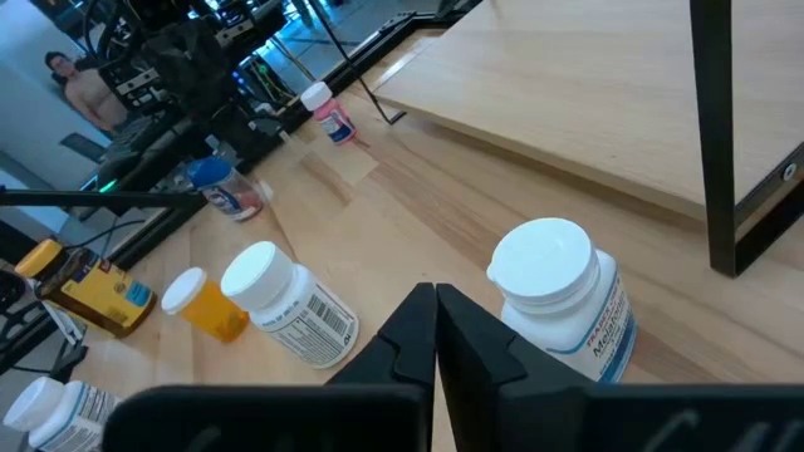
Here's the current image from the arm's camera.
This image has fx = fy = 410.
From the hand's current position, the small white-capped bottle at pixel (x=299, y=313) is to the left.
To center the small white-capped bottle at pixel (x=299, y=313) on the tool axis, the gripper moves 74 mm to the left and 87 mm down.
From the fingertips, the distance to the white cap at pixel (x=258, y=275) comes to 165 mm.
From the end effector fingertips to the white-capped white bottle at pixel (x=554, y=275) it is 63 mm.
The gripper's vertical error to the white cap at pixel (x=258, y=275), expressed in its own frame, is 56 mm down.
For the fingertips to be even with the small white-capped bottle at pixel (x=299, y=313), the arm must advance 130 mm.
